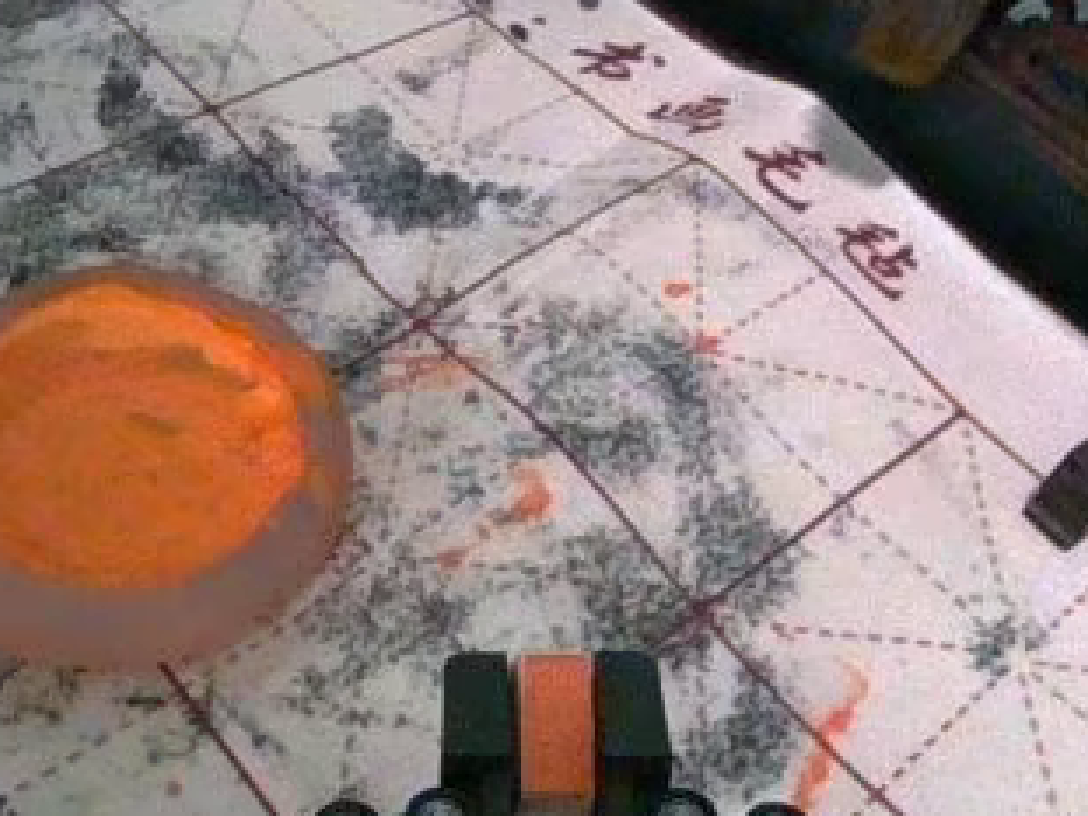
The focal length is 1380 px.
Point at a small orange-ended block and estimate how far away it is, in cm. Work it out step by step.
Location: (550, 681)
Endpoints: (554, 656), (554, 796)
Apparent size = 796 − 656 = 140 px
Real size ≈ 1.5 cm
Depth = focal length × real size ÷ apparent size = 1380 × 1.5 ÷ 140 = 14.8 cm
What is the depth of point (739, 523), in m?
0.313
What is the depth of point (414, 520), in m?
0.303
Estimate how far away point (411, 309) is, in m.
0.350
